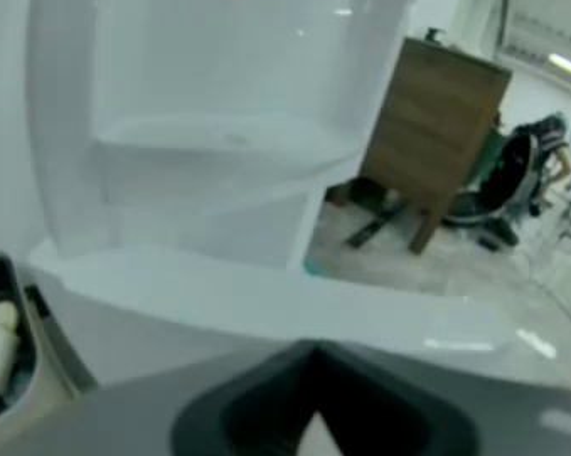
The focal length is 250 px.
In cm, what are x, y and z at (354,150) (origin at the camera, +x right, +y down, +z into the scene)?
(7.5, -8.5, 26.3)

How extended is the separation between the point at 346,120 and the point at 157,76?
18.9cm

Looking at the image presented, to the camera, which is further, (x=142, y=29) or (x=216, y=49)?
(x=216, y=49)

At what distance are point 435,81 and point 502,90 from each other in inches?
8.83

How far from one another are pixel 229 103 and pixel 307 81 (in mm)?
79

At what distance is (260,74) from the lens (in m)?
0.167

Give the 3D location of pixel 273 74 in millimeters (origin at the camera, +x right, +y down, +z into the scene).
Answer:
(-11, -116, 174)

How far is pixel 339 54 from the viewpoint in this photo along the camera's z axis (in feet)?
0.669

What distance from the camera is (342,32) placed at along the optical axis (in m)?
0.191

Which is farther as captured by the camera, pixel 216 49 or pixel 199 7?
pixel 216 49

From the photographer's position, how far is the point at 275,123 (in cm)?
20.0

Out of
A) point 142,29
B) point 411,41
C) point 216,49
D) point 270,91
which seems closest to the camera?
point 142,29

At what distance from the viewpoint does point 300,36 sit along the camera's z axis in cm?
16.9

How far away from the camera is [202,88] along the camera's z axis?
5.66 inches

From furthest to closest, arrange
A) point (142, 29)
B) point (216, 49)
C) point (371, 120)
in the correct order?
point (371, 120), point (216, 49), point (142, 29)

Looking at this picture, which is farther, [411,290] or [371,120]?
[411,290]

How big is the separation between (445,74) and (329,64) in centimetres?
75.7

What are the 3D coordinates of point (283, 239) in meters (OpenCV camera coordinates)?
(-0.003, 0.017, 0.354)

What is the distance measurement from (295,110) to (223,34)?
0.094 metres

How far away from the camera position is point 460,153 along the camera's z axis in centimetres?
71.6

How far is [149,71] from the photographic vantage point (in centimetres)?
11.5

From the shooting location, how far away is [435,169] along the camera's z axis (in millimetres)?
791
